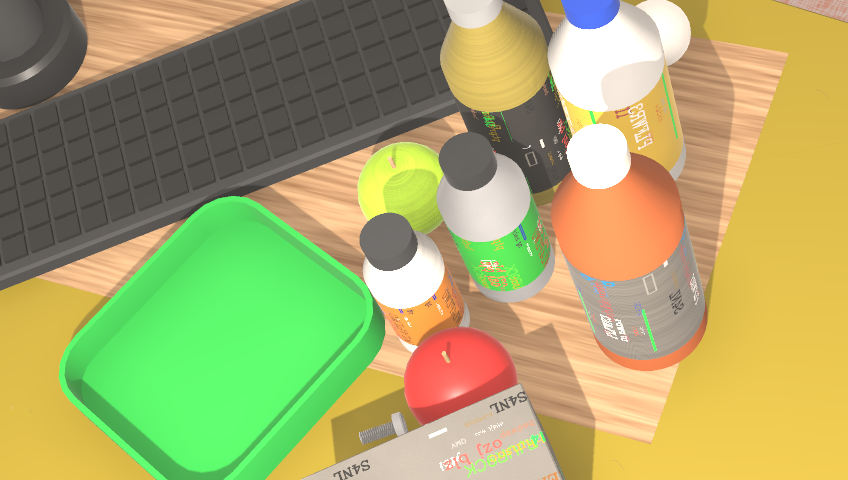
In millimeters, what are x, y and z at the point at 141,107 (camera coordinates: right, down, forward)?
(-191, -90, 1148)

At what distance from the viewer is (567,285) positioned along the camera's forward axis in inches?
39.91

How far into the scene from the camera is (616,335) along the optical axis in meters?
0.941

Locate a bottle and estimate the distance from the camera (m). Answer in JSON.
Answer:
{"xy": [617, 77], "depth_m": 0.928}

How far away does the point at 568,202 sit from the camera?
0.865m

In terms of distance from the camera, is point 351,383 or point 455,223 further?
point 351,383

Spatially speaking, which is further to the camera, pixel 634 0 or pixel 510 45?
pixel 634 0

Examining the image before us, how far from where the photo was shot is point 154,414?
3.408ft

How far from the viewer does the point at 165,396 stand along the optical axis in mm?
1043

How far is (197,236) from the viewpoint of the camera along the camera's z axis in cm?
108.5

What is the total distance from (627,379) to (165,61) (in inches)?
15.78

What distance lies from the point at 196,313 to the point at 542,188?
0.759 ft

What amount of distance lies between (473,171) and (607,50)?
0.098m

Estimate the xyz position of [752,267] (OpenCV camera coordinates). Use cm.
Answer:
(19.1, 1.6, 98.9)

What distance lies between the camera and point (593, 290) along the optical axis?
901 mm

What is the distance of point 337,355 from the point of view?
102.7 centimetres

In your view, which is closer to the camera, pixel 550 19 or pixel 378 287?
pixel 378 287

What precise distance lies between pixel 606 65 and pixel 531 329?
172mm
